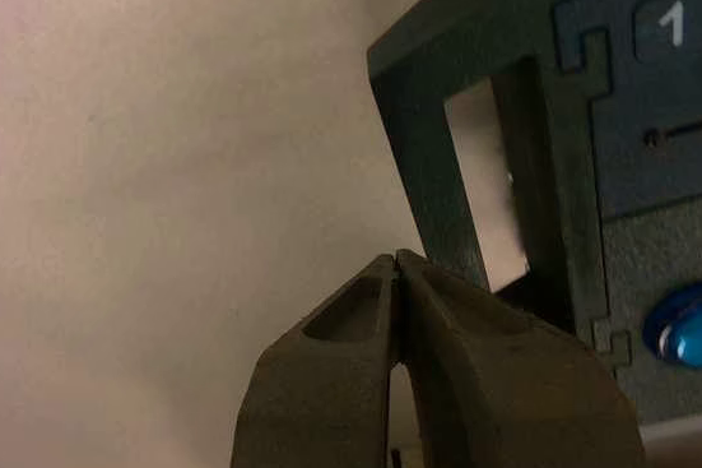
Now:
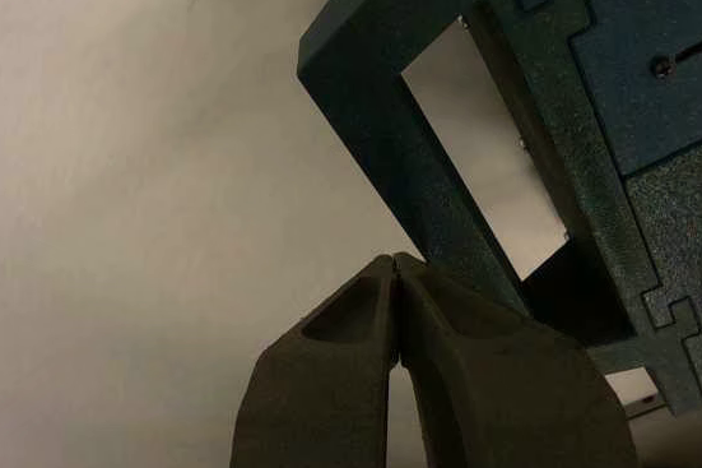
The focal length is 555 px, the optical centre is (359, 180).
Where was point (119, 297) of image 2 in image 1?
[309, 166]
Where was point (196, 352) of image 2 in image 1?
[350, 245]
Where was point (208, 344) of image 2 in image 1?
[366, 240]
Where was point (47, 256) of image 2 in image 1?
[264, 101]
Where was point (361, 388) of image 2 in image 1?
on the gripper
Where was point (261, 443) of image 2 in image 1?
on the gripper
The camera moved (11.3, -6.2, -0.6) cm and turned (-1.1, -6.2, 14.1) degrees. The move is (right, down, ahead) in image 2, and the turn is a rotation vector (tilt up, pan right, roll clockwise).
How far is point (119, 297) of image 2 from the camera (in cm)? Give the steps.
In image 1: (309, 166)
Lens distortion: small
Corrected for the turn = (309, 166) rotated by (1.1, 6.2, -14.1) degrees = (365, 161)
Disparity in x = 365 - 119 = 246 px
Pixels from centre = 365 - 359 = 6 px
Depth = (focal length * move right - pixels from centre * move ahead) / disparity = (555 * 11.3 - 6 * (-0.6)) / 246 = (6271.5 - (-3.6)) / 246 = 6275.1 / 246 = 25.5 cm
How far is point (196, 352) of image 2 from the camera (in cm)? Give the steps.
In image 1: (350, 245)
Lens distortion: small
Corrected for the turn = (350, 245) rotated by (1.1, 6.2, -14.1) degrees = (424, 228)
Disparity in x = 424 - 196 = 228 px
Pixels from centre = 424 - 359 = 65 px
Depth = (focal length * move right - pixels from centre * move ahead) / disparity = (555 * 11.3 - 65 * (-0.6)) / 228 = (6271.5 - (-39)) / 228 = 6310.5 / 228 = 27.7 cm
